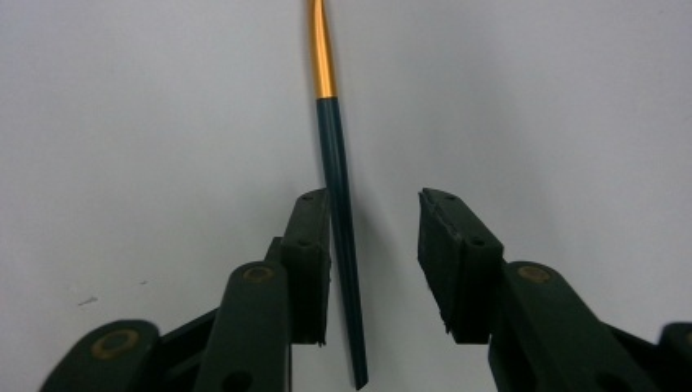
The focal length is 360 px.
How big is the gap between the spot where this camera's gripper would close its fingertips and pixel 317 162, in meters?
0.03

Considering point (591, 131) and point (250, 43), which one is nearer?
point (250, 43)

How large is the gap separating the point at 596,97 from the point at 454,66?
0.06 meters

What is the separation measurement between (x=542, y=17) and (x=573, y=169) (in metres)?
0.06

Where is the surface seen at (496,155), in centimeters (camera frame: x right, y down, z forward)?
(5.6, -1.5, 12.9)

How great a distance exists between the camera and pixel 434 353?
13.6cm

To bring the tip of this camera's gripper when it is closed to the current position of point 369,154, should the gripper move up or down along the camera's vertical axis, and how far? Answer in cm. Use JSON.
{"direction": "up", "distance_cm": 2.3}

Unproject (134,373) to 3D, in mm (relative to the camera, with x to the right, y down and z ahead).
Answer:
(-30, 25, 50)

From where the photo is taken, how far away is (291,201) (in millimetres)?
121

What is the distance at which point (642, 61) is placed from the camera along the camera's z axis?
0.13 meters

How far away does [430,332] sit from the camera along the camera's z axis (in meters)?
0.14

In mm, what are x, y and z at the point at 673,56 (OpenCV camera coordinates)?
(125, -53, 134)

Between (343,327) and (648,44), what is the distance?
0.15 metres

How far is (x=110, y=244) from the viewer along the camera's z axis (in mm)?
115

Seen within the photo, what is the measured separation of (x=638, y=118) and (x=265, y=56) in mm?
142

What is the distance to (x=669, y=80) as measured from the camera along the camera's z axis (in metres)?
0.14

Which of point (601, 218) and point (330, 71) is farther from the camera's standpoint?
point (601, 218)

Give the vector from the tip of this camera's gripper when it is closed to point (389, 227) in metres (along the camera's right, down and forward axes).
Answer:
(0.007, 0.003, 0.015)

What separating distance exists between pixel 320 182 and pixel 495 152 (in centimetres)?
6.5

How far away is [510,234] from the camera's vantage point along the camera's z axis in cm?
13.4

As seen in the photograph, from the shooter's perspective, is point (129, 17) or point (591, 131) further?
point (591, 131)

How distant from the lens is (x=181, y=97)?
11.2 centimetres

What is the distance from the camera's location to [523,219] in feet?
0.44

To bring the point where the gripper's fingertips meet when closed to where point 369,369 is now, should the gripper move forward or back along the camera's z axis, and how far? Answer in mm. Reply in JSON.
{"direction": "forward", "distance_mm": 21}
